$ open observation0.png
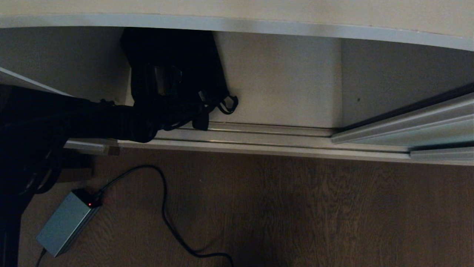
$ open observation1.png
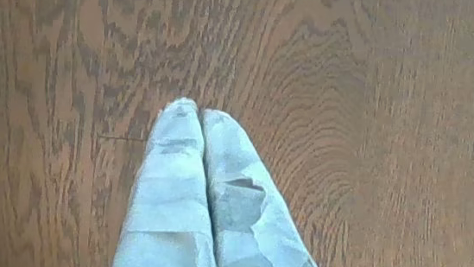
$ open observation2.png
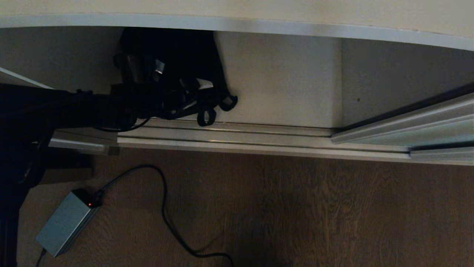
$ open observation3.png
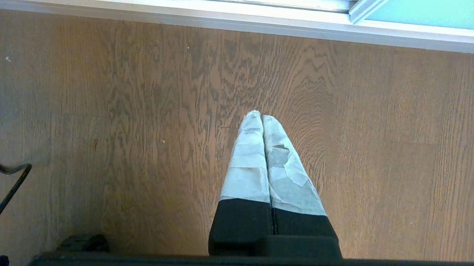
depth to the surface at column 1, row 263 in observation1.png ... 54.5 centimetres.
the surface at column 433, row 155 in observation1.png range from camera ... 62.6 centimetres.
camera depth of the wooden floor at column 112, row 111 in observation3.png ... 56.4 centimetres.
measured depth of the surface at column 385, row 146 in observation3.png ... 58.9 centimetres.
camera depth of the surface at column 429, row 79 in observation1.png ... 61.9 centimetres.
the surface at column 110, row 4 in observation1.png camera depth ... 55.2 centimetres.
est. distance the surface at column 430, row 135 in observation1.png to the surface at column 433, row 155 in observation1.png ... 2.1 centimetres.
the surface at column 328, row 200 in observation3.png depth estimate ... 59.7 centimetres.
